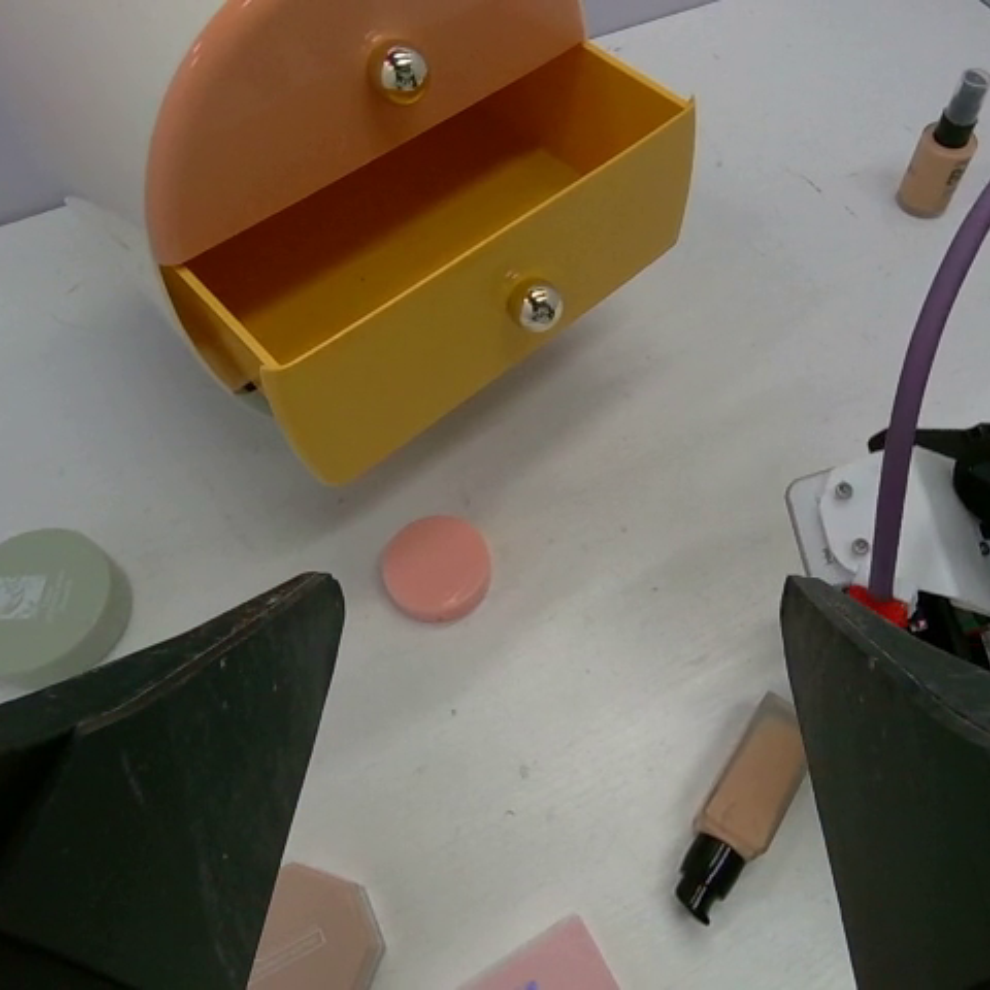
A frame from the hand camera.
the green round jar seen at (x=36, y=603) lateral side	left
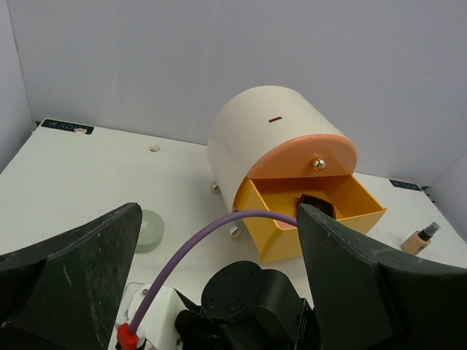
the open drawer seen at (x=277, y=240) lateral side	right
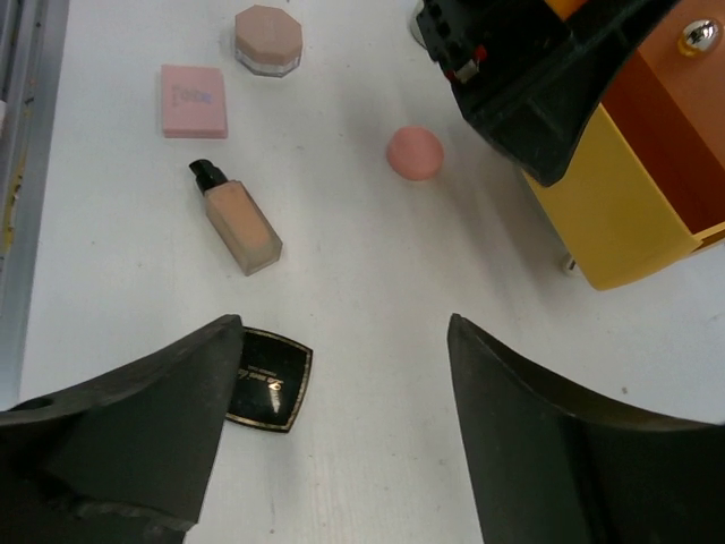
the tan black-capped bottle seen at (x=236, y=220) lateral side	left
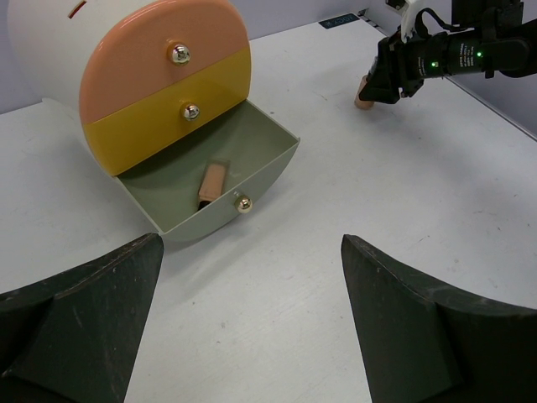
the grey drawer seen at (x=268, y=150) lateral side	right
